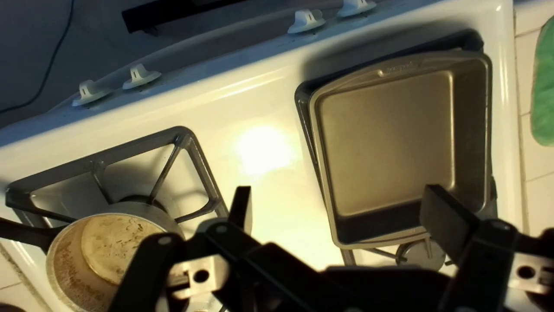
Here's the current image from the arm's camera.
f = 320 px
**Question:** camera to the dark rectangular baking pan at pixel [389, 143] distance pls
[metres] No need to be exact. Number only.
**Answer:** 0.42

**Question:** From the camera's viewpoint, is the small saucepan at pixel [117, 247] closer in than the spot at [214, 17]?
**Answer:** Yes

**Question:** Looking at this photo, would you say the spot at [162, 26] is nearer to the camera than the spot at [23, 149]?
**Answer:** No

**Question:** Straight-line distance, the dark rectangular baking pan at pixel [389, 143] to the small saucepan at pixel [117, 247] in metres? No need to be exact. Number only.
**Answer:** 0.39

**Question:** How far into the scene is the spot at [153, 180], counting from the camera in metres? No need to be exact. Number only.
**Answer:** 0.44

